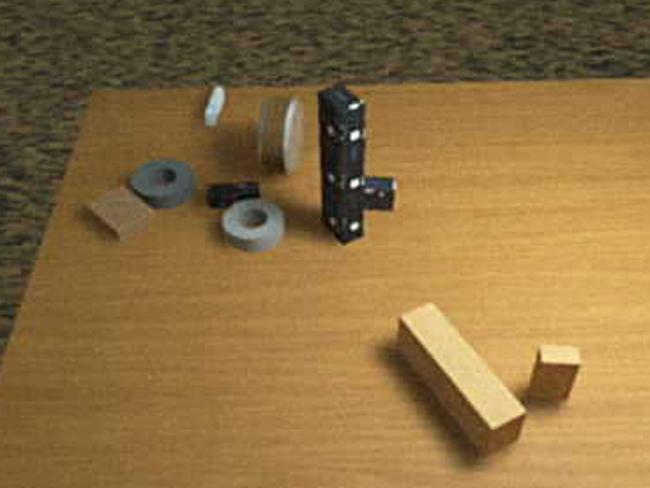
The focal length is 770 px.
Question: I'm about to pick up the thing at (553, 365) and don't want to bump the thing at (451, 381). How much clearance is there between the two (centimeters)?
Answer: 3.7cm.

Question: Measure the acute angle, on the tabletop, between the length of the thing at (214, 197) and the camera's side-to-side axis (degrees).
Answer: 2 deg.

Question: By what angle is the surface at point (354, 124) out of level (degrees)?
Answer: 90 deg.

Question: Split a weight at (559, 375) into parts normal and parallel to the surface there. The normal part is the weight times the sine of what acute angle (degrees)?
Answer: 0 deg.

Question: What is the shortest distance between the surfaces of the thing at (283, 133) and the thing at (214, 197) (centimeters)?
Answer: 2.0cm.

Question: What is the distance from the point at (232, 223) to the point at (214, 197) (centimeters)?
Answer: 5.2cm.

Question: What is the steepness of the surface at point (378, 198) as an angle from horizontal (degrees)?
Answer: 88 deg.

